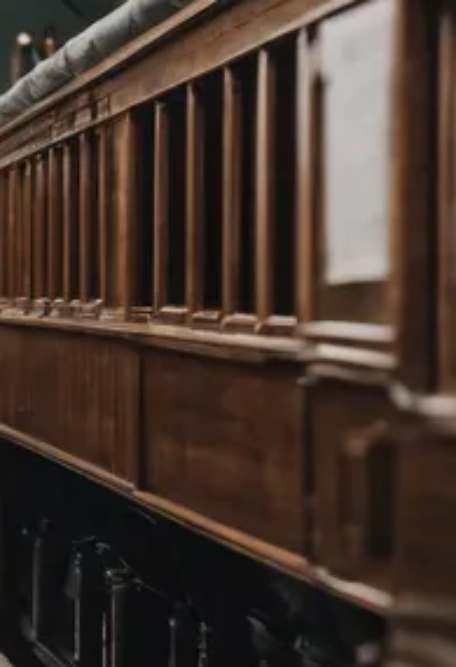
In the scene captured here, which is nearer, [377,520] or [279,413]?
[377,520]

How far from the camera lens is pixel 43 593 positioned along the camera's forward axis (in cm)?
1060

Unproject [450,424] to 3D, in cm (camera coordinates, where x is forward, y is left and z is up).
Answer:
(356, -36, -15)

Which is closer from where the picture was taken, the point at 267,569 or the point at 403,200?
the point at 403,200

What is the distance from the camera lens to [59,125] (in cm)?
910

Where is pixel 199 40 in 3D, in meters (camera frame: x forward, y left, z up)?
(6.22, 0.08, 0.82)

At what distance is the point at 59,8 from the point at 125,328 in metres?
35.0

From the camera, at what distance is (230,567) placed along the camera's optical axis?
21.5ft

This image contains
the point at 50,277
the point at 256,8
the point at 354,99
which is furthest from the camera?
the point at 50,277

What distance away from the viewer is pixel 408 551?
381 cm

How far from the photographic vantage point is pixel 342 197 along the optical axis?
456 centimetres

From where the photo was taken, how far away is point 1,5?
138 feet

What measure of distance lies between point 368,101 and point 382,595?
3.16ft

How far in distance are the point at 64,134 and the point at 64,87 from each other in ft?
0.67

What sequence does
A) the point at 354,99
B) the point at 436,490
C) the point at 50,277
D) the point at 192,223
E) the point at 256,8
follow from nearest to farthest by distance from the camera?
the point at 436,490 → the point at 354,99 → the point at 256,8 → the point at 192,223 → the point at 50,277

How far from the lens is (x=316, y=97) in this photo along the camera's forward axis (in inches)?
189

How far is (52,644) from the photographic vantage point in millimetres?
10379

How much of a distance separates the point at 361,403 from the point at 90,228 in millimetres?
4136

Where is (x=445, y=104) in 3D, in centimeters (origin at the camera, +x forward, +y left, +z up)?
(376, -37, 39)

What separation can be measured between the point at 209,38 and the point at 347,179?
167 centimetres

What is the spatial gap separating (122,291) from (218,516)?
181 centimetres

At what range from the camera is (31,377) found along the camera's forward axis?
991cm

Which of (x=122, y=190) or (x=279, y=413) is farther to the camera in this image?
(x=122, y=190)
